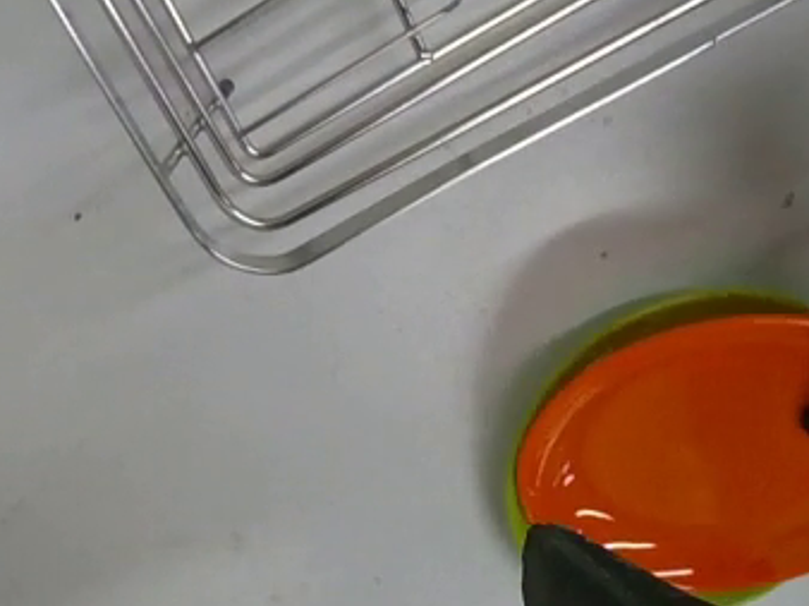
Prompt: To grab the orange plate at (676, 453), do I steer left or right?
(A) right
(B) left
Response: (A) right

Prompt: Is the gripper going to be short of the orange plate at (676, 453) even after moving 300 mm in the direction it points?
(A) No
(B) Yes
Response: (A) No

